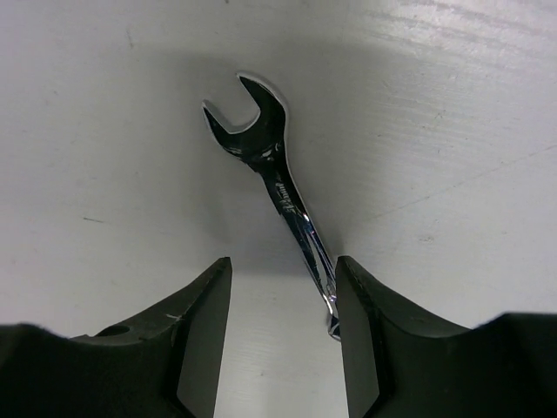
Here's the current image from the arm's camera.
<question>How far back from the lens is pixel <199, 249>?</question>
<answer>roughly 16.3 cm</answer>
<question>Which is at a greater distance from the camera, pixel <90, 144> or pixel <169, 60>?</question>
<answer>pixel <90, 144></answer>
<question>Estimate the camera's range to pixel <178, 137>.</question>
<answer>roughly 12.8 cm</answer>
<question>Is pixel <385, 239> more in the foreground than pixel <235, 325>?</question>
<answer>yes</answer>
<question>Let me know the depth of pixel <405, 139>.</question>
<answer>roughly 11.9 cm</answer>
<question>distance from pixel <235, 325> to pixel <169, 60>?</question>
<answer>roughly 14.4 cm</answer>
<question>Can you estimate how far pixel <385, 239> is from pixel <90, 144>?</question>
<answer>roughly 12.6 cm</answer>
